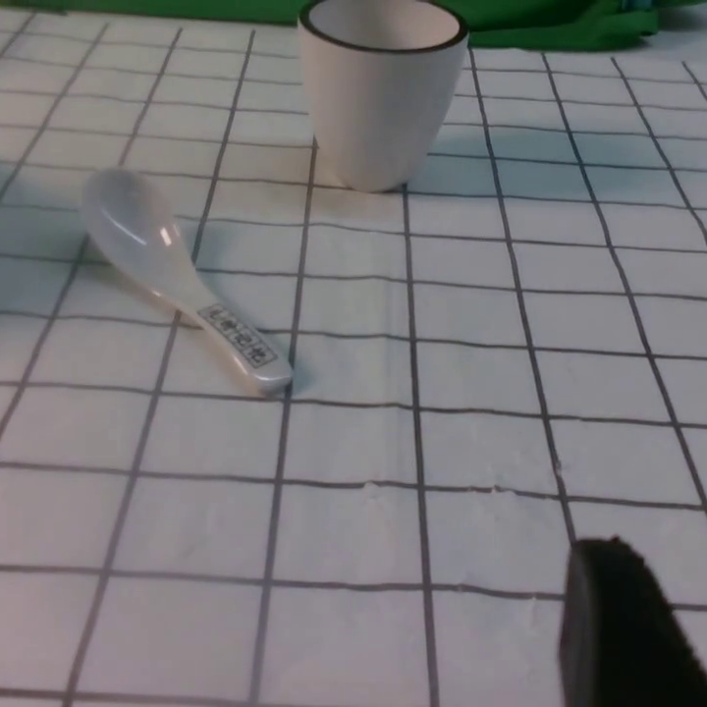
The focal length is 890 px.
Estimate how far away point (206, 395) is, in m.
0.33
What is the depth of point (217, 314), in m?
0.35
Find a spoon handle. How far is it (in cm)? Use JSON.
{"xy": [258, 359], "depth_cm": 33.4}
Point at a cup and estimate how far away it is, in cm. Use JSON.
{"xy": [372, 134], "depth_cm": 41.5}
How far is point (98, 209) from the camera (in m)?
0.38
